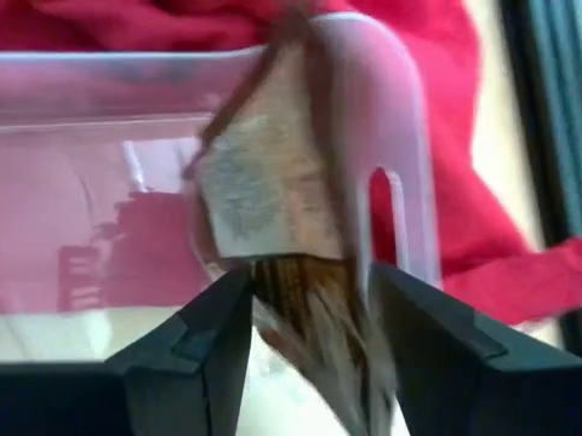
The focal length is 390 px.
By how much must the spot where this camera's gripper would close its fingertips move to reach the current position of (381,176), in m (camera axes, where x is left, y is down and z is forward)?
(-0.026, -0.032, 0.023)

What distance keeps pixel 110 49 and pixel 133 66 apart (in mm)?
12

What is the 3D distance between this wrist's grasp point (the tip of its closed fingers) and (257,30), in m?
0.080

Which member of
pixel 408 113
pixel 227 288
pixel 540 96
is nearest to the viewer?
pixel 227 288

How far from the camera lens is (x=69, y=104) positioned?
0.464ft

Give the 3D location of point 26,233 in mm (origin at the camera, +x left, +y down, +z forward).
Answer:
(106, 6, 150)

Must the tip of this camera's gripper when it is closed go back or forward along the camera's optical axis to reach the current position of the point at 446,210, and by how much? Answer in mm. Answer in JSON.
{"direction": "forward", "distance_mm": 46}

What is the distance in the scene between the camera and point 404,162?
12.0 cm

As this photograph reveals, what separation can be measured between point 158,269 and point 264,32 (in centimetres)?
10.3

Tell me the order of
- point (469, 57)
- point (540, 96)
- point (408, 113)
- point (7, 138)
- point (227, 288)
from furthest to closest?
point (540, 96) > point (469, 57) > point (7, 138) > point (408, 113) > point (227, 288)

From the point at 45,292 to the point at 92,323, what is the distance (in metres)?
0.023

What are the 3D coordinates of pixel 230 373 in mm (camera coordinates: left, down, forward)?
(13, 33, 82)

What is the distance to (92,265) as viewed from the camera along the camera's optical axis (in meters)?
0.157

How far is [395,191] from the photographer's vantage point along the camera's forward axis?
12.4 cm

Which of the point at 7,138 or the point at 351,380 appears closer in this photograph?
the point at 351,380

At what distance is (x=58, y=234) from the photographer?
6.04 inches

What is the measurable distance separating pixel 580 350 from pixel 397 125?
0.661 feet

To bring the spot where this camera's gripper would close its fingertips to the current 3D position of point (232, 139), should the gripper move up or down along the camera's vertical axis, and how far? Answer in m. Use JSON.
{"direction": "up", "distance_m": 0.039}

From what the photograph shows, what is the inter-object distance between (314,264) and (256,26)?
0.252 ft

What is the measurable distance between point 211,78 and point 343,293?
0.084 m

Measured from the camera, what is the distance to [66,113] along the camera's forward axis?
0.482 feet

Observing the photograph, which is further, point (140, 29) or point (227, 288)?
point (140, 29)

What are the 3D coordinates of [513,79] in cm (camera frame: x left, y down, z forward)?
(-12.6, -7.9, 22.9)

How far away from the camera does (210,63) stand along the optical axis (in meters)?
0.122

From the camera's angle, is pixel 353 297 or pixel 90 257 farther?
pixel 90 257

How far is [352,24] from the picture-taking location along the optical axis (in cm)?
10.5

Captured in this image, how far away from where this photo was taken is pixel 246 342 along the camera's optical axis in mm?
98
